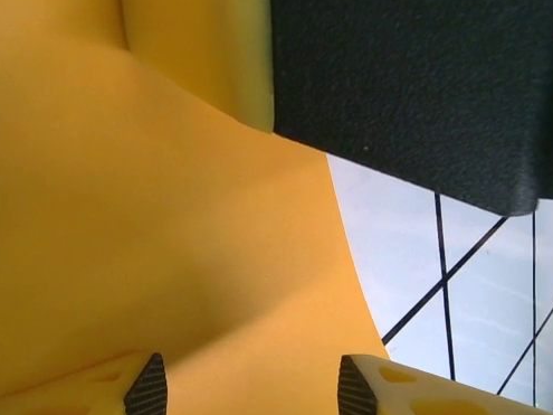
The estimated depth of the point at (261, 340) from the camera is 12 centimetres.
The distance between the lens and the point at (158, 384) is 9 centimetres.
Of the point at (371, 357) and the point at (342, 309), the shallower in depth is the point at (371, 357).
Measured in 3D, the distance from the point at (158, 384) to the point at (44, 355) is 2 centimetres.
Seen from the camera, the point at (44, 355) lies at a depth of 8 centimetres.
The point at (291, 299) lies at roughly 12 centimetres from the camera.
The distance from the camera to the point at (91, 303) is 8 centimetres.
